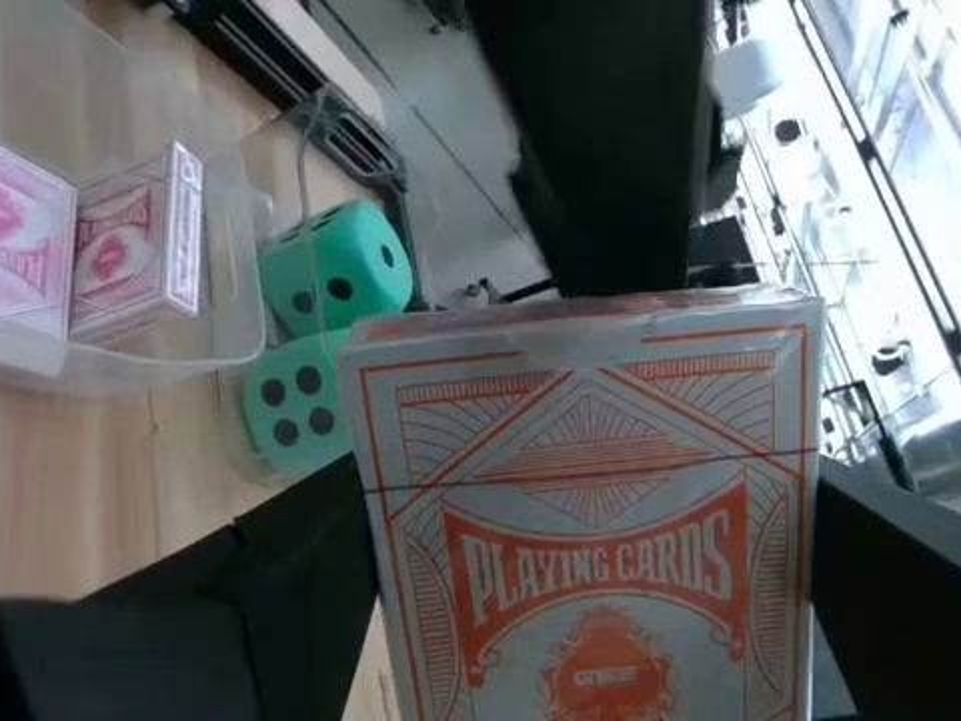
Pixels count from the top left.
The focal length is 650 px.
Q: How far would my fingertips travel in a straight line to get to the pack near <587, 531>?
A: Looks like 20 mm.
